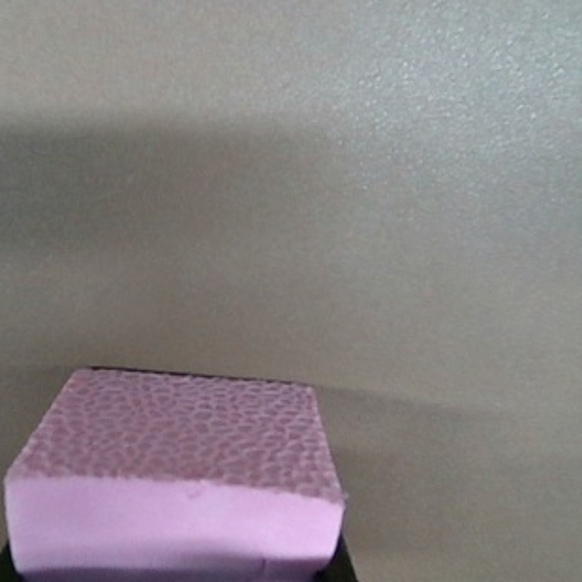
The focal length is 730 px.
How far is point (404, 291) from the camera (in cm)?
17.7
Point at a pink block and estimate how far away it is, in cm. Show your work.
Position in the image: (173, 502)
Edge pixels: (12, 551), (333, 551)
Apparent span = 333 - 12 = 321 px
True span ~ 5.6 cm
Depth = focal length * true span / apparent span = 730 * 5.6 / 321 = 12.7 cm
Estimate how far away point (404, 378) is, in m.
0.181
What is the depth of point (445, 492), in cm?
18.7
